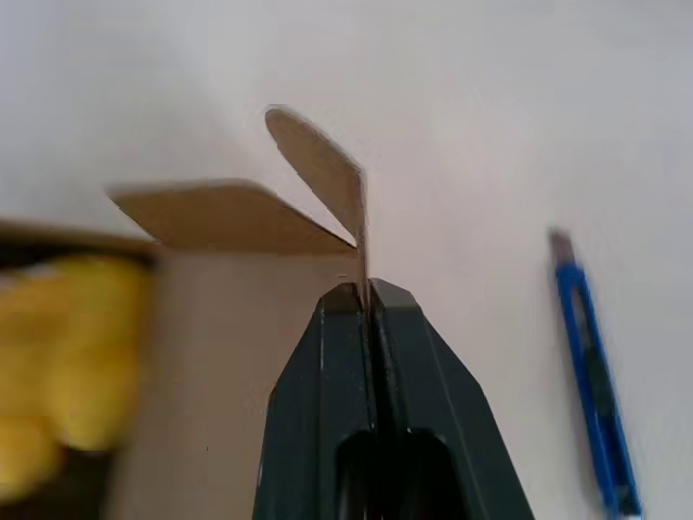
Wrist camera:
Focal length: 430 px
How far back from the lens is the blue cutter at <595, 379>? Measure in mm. 185mm.
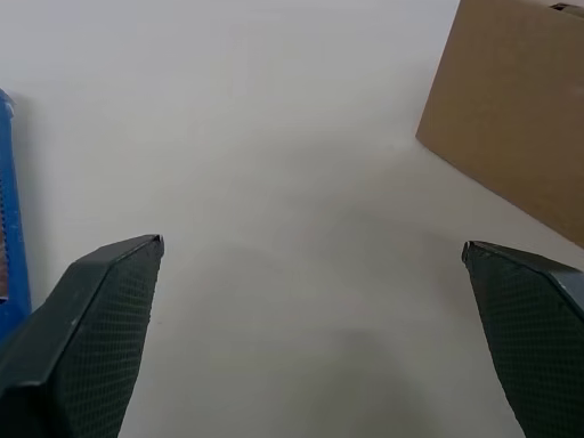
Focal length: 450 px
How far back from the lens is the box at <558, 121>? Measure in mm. 120mm.
